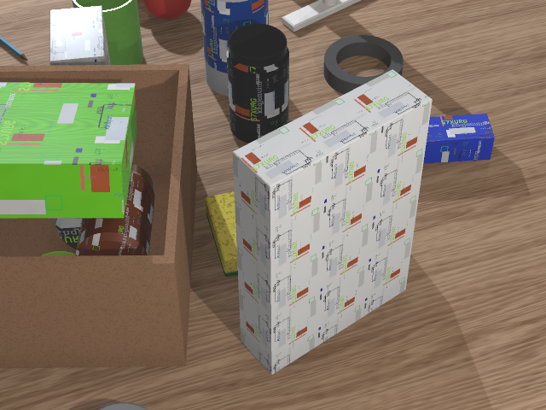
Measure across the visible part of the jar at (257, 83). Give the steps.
Physical size ≈ 7.5 cm
Edges: (228, 83), (288, 83)
Apparent size = 288 - 228 = 60 px
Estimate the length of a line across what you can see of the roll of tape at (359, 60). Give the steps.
Physical size ≈ 11.1 cm
Edges: (324, 72), (397, 48)
Apparent size = √((397 - 324)² + (72 - 48)²) = 77 px
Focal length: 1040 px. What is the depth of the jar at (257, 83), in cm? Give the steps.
Depth = focal length · physical size / apparent size = 1040 · 7.5 / 60 = 130.0 cm
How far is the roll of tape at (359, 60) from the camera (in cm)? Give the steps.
Depth = focal length · physical size / apparent size = 1040 · 11.1 / 77 = 149.9 cm
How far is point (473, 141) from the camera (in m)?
1.303
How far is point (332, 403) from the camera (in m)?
1.079
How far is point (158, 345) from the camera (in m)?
1.084
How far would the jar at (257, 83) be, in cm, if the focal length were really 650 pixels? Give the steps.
Depth = focal length · physical size / apparent size = 650 · 7.5 / 60 = 81.2 cm
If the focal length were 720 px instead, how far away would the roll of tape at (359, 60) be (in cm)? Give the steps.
Depth = focal length · physical size / apparent size = 720 · 11.1 / 77 = 103.8 cm
